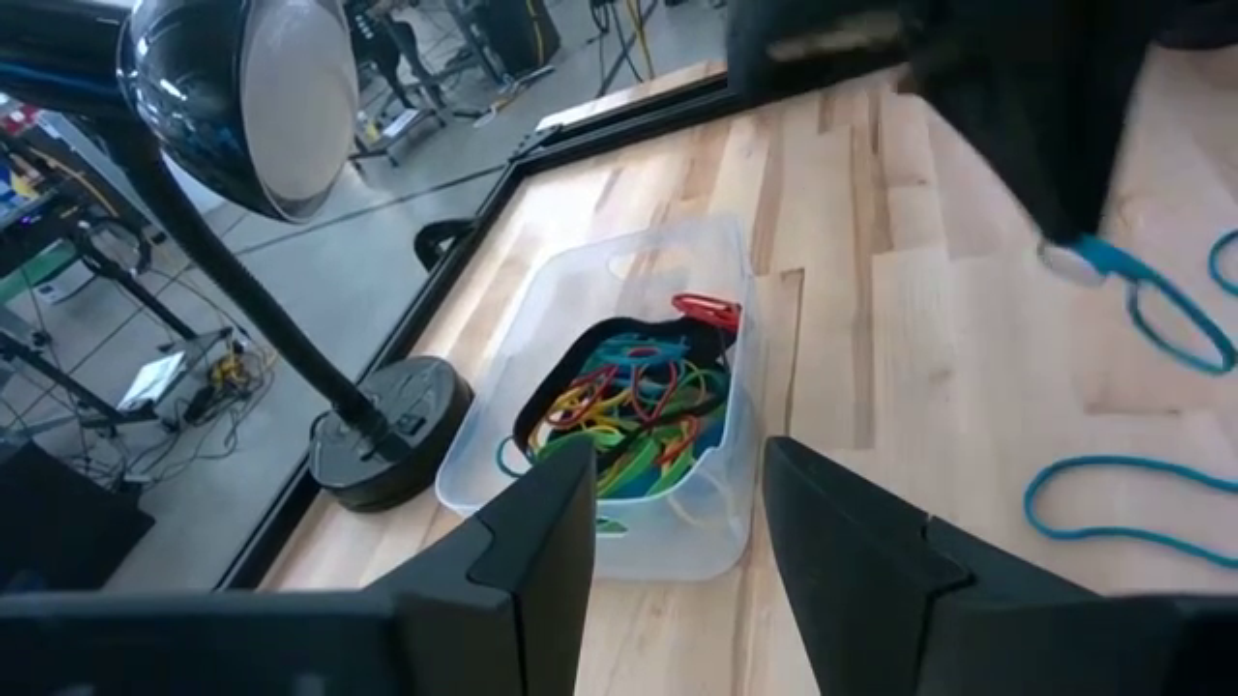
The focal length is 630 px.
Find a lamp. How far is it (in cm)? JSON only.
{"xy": [229, 70], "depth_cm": 26.2}
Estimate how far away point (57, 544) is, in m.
2.037
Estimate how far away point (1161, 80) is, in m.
0.408
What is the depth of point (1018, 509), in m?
0.259
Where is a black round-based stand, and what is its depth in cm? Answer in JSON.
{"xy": [418, 393], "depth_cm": 46.3}
